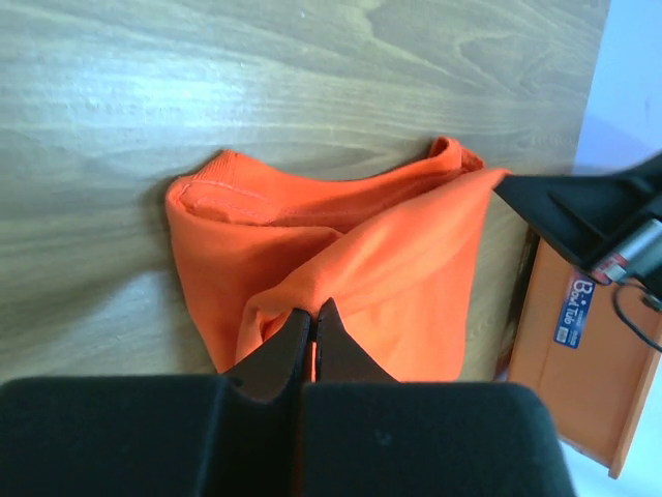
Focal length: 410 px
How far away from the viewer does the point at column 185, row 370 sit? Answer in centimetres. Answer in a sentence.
The depth at the point at column 185, row 370 is 18 centimetres.
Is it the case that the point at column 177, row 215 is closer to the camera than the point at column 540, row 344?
yes
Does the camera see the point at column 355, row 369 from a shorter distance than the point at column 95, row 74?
yes
